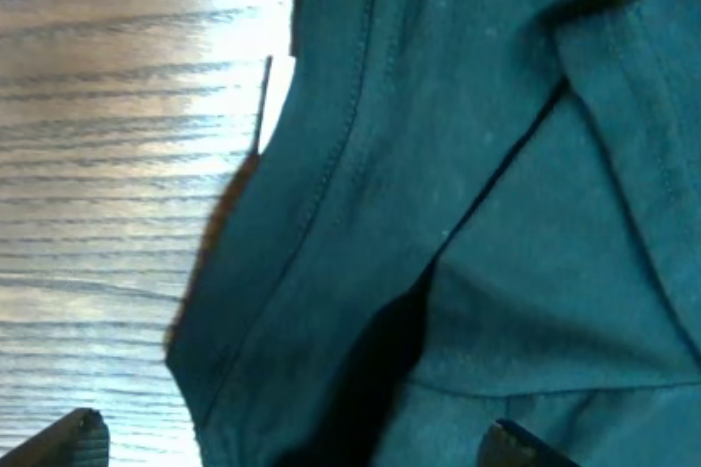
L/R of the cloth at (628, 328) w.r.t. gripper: Right.
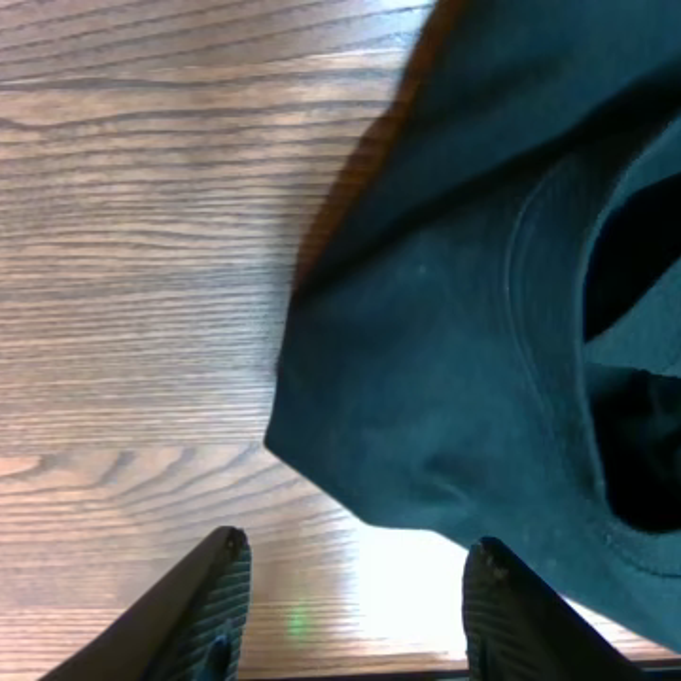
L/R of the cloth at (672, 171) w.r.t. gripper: Right.
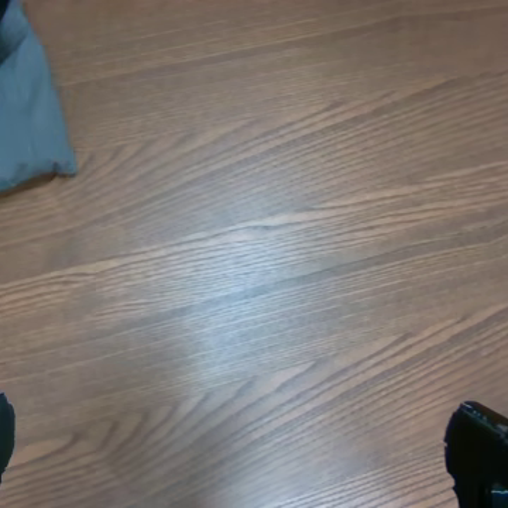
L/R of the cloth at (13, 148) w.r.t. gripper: Left.
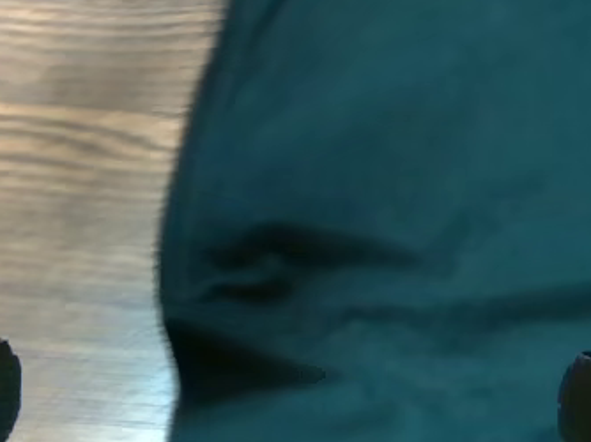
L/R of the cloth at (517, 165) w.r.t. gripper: Right.
